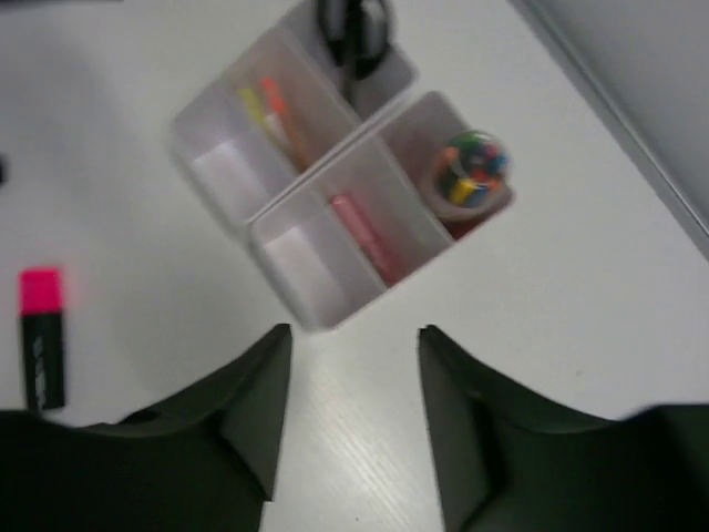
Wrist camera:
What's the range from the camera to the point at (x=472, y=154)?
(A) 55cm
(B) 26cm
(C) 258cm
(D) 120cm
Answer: B
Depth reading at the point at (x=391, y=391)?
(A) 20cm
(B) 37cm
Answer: B
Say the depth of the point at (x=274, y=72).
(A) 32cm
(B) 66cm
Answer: A
